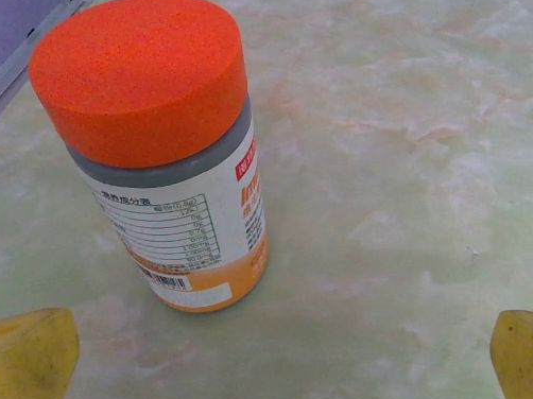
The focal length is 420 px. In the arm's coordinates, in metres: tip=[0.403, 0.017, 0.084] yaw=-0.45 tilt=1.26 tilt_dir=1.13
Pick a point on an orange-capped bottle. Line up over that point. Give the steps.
Orange-capped bottle: pixel (156, 143)
Where the gripper would land: (289, 394)
Offset right in the picture ≈ -0.028 m
Offset up in the picture ≈ 0.026 m
Picture right, in the arm's axes = (cos(yaw), sin(yaw)) = (cos(-0.45), sin(-0.45)) = (0.900, -0.435)
Picture up, in the arm's axes = (-sin(yaw), cos(yaw)) = (0.435, 0.900)
Move = offset right × picture right + offset up × picture up = -0.028 × (0.900, -0.435) + 0.026 × (0.435, 0.900) = (-0.014, 0.036) m
New position = tip + move = (0.403, 0.017) + (-0.014, 0.036) = (0.389, 0.053) m
Distance to move = √((-0.014)² + 0.036²) = 0.039 m
Already lined up (within 0.02 m)? 0.039 ≥ 0.02, so no
